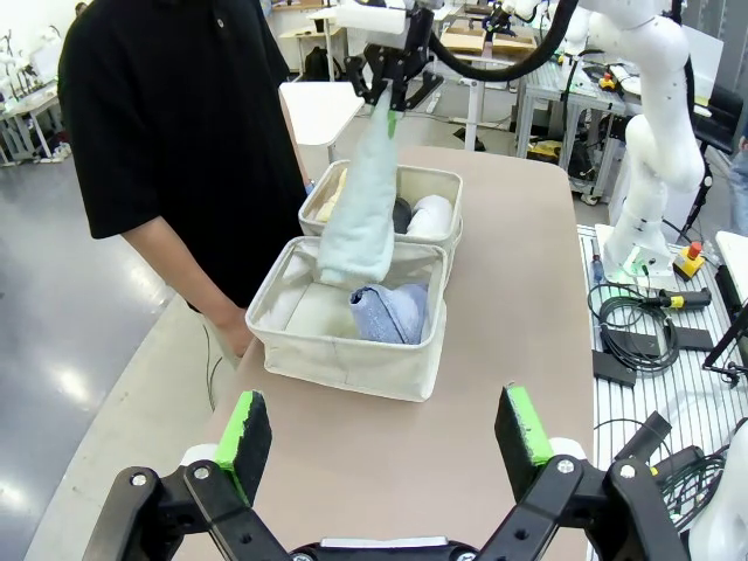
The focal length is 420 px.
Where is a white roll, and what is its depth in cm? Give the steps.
Location: (430, 215)
Edges: (414, 215), (452, 219)
Size in the image = sqrt((452 - 414)**2 + (219 - 215)**2) = 38 px
Physical size ~ 7.2 cm
Distance = focal length * physical size / size in the image = 420 * 7.2 / 38 = 79.6 cm
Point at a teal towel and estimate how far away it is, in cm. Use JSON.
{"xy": [360, 199], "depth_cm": 50.1}
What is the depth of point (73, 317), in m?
1.987
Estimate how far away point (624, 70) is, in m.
1.963
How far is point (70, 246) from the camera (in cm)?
245.1
